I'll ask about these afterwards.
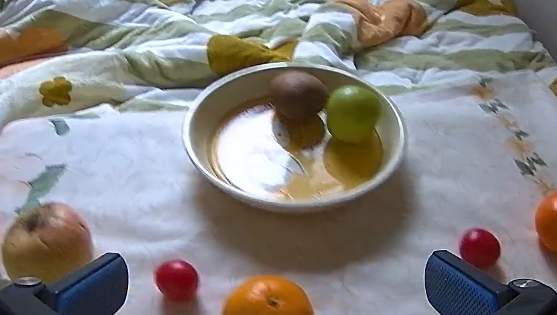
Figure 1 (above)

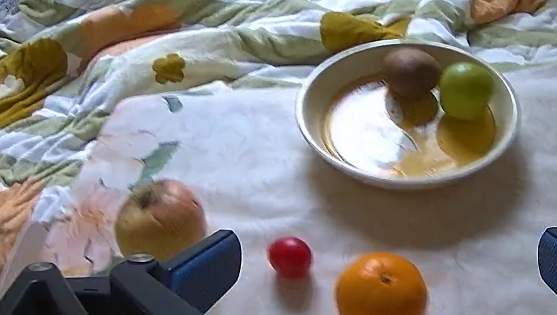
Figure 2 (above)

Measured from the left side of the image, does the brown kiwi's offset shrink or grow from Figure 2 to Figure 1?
shrink
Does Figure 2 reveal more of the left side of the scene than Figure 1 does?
yes
